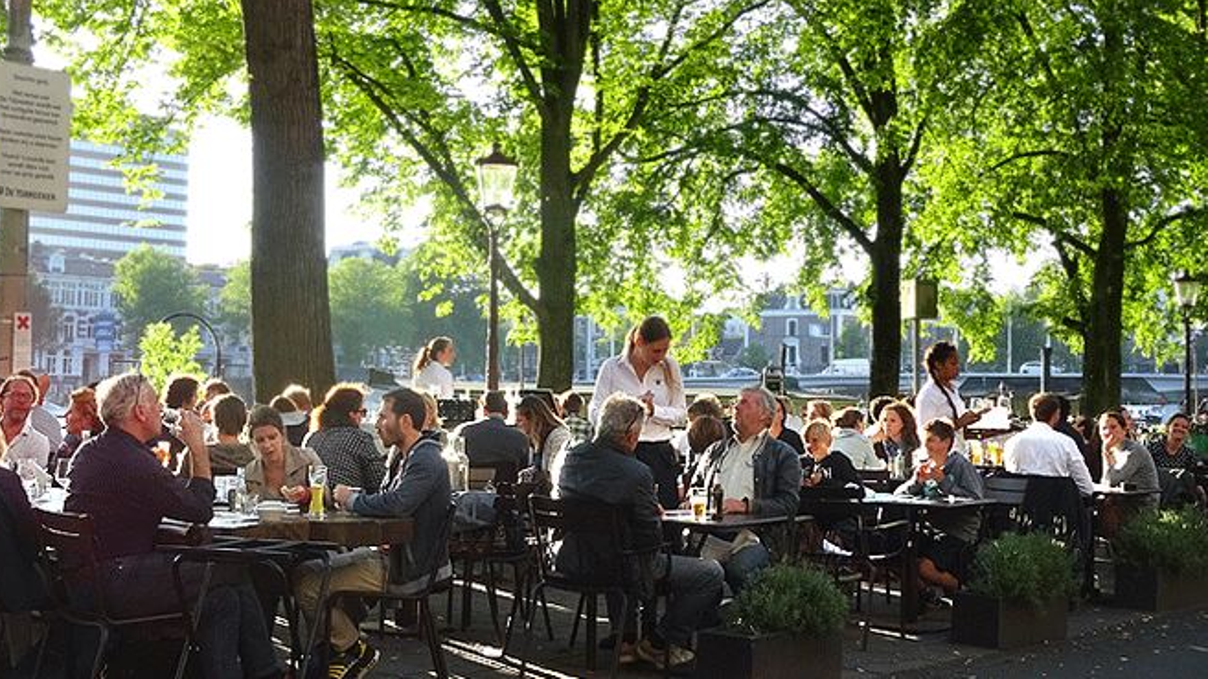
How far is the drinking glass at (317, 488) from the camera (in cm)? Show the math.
Opposite edges: (318, 464), (317, 518)
Physical span ≈ 26.5 cm
Apparent span = √((318 - 317)² + (518 - 464)²) = 54 px
Focal length ≈ 1820 px
Depth = focal length · physical span / apparent span = 1820 · 26.5 / 54 = 893.1 cm
